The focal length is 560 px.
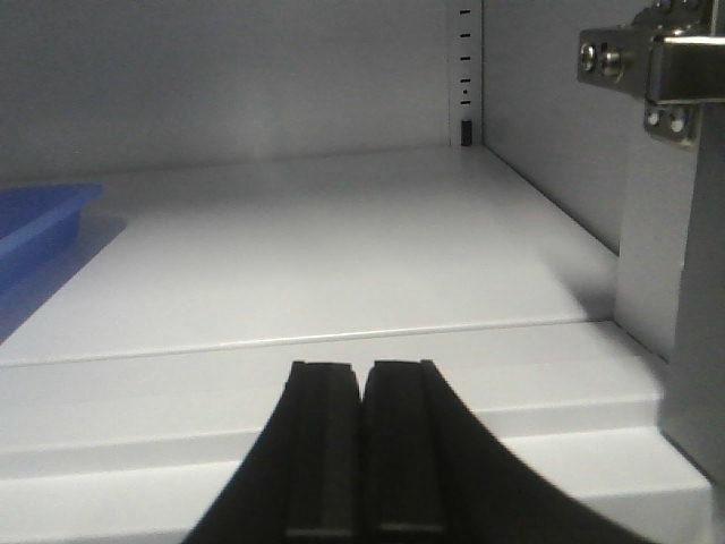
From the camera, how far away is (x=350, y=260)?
301 mm

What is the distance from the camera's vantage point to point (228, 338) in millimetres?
232

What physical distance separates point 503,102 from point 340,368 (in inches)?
15.91

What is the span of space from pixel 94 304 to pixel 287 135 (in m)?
0.324

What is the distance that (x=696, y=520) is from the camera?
14.9 cm

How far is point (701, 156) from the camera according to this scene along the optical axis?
0.461 ft

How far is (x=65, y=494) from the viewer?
156 millimetres

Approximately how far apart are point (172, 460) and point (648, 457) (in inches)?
5.33

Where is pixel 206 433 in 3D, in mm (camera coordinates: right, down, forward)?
(-46, 55, 171)

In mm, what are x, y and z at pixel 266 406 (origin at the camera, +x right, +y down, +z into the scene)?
(-30, 51, 185)

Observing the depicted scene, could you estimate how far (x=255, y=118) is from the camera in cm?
55.2

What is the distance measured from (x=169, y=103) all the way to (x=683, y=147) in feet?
1.617

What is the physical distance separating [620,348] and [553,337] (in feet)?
0.075

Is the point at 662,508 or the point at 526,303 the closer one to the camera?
the point at 662,508

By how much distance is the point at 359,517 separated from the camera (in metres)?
0.075

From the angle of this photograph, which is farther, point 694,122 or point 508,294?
point 508,294

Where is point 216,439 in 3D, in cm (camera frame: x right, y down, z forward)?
(-4.3, 5.6, 17.0)

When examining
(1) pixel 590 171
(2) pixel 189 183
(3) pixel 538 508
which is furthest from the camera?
(2) pixel 189 183

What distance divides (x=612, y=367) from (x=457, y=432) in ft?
0.413

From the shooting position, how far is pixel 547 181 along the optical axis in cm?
37.7

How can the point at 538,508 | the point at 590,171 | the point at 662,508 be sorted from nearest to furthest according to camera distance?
1. the point at 538,508
2. the point at 662,508
3. the point at 590,171

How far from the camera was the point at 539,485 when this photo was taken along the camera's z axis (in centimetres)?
7.2

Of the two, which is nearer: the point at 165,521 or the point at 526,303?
the point at 165,521
